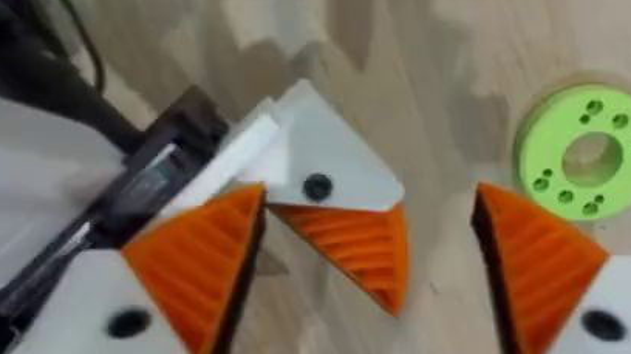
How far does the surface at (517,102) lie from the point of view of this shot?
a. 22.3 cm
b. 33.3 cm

b

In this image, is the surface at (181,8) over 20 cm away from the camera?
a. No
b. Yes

b

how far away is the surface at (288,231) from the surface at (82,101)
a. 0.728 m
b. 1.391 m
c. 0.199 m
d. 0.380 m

c

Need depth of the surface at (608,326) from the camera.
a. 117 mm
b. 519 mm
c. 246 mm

a

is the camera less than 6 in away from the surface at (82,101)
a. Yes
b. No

b

